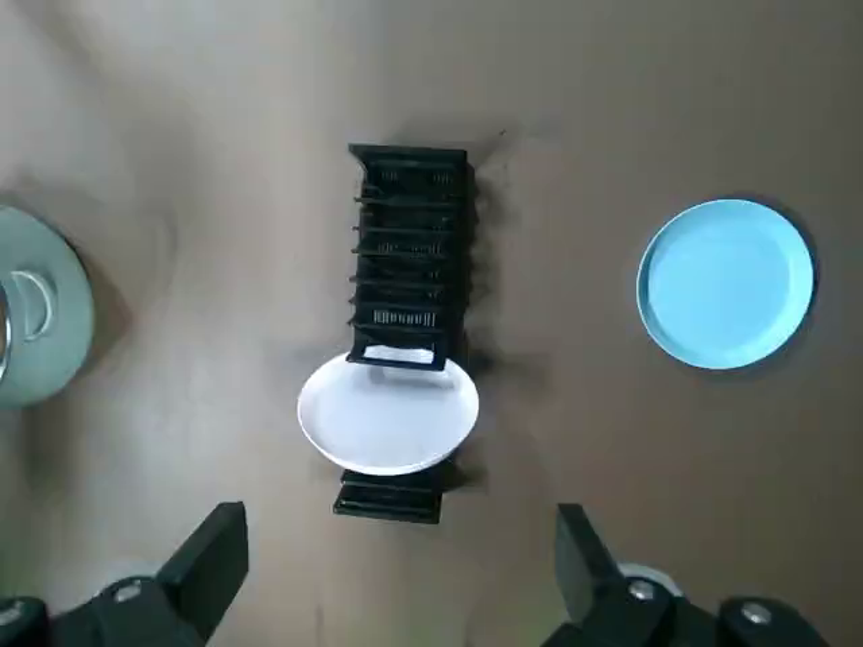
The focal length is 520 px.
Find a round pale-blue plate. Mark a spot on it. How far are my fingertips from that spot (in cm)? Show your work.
Where the fingertips would meet: at (404, 508), depth ~ 15.6 cm
Round pale-blue plate: at (726, 272), depth ~ 57.8 cm
Ahead = object depth - fingertip depth = 57.8 - 15.6 = 42.2 cm
Right of the fingertips ~ 33.5 cm
Down from the fingertips ~ -11.4 cm
Straight-line distance = sqrt(ahead**2 + right**2 + down**2) = sqrt(42.2**2 + 33.5**2 + (-11.4)**2) = 55.1 cm
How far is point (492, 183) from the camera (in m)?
0.593
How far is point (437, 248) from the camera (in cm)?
57.5
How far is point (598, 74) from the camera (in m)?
0.566
